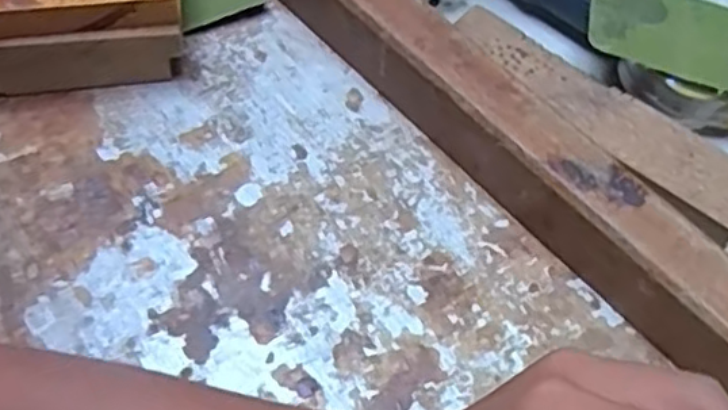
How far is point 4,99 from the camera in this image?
16.71 inches

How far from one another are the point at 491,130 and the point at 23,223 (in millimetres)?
230

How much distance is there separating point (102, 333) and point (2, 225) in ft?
0.258

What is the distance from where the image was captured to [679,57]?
42.3 cm

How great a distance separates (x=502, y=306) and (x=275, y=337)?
0.107 metres

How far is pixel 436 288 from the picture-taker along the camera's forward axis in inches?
14.95

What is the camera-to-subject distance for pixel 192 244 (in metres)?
0.384

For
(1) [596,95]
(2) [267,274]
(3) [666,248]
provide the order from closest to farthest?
(3) [666,248] → (2) [267,274] → (1) [596,95]

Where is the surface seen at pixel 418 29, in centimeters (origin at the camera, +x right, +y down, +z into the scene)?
(2.8, -8.9, 39.8)

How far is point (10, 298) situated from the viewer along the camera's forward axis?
0.368 meters

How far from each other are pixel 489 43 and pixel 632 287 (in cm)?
15.4

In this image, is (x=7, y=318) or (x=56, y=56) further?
(x=56, y=56)

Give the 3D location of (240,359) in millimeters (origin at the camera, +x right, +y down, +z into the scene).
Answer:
(-55, 69, 357)

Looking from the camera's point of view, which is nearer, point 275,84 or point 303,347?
point 303,347

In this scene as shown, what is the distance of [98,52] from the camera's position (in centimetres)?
40.9

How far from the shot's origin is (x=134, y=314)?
36.5 cm

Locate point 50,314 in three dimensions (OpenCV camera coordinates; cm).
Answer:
(-14.2, 4.9, 36.4)

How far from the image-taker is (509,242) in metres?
0.394

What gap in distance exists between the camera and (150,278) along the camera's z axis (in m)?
0.375

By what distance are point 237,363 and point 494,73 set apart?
184 mm

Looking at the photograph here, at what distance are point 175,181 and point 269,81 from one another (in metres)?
0.080

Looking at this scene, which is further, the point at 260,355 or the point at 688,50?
the point at 688,50

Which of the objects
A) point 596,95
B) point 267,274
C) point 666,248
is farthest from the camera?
point 596,95
